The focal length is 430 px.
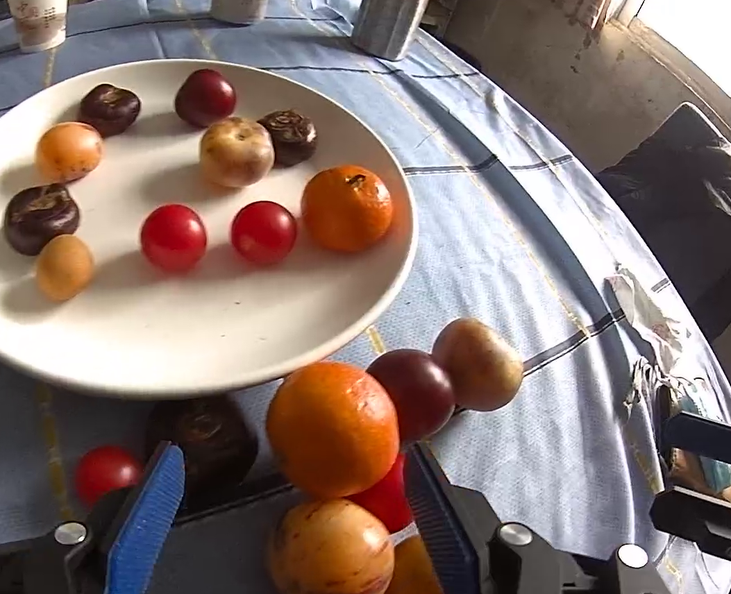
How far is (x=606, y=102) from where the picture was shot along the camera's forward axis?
119.4 cm

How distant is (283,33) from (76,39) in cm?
23.5

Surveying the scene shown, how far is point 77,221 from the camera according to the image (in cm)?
16.9

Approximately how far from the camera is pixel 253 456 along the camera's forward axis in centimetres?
14.5

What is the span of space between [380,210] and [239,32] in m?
0.346

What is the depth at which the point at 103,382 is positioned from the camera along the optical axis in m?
0.117

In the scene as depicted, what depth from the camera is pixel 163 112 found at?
0.253 m

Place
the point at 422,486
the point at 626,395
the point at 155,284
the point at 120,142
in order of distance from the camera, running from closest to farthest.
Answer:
1. the point at 422,486
2. the point at 155,284
3. the point at 120,142
4. the point at 626,395

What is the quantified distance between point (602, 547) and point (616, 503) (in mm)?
29

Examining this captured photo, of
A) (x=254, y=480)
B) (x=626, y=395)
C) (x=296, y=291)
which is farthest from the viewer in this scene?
(x=626, y=395)

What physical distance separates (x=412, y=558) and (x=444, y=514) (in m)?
0.065

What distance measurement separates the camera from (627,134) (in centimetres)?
117.3

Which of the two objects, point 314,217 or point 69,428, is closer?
point 69,428

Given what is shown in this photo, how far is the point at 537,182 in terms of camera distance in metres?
0.381

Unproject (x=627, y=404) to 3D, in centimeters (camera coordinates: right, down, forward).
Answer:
(17.3, 6.3, 23.4)

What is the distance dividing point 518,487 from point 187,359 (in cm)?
17.0

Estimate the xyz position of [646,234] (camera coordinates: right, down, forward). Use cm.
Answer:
(71.0, -17.2, 89.5)

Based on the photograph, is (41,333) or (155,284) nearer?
(41,333)

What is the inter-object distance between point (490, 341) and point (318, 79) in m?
0.301

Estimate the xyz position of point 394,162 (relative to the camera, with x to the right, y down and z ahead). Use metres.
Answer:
(0.019, -0.080, 0.247)

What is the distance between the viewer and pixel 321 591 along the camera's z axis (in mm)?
108

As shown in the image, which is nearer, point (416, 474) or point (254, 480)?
point (416, 474)

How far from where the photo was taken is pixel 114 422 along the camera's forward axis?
145 mm
